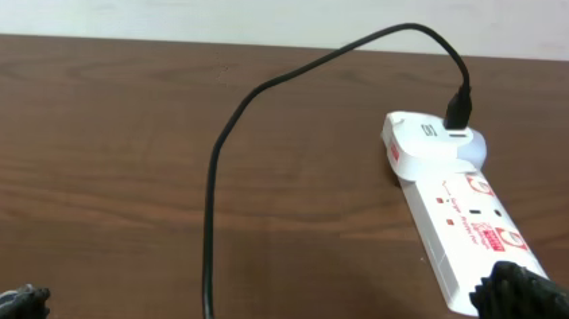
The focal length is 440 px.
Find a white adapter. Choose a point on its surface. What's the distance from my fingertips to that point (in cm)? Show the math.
Where the fingertips would meet: at (248, 316), depth ≈ 9.5 cm
White adapter: at (467, 229), depth ≈ 28.4 cm
Forward = object depth - fingertip depth = 28.4 - 9.5 = 18.9 cm
Right of the fingertips ≈ 14.2 cm
Down from the fingertips ≈ 1.3 cm
Distance = √(forward² + right² + down²) = √(18.9² + 14.2² + 1.3²) = 23.7 cm
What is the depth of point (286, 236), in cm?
31.7
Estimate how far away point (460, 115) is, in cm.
34.0
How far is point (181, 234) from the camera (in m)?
0.316
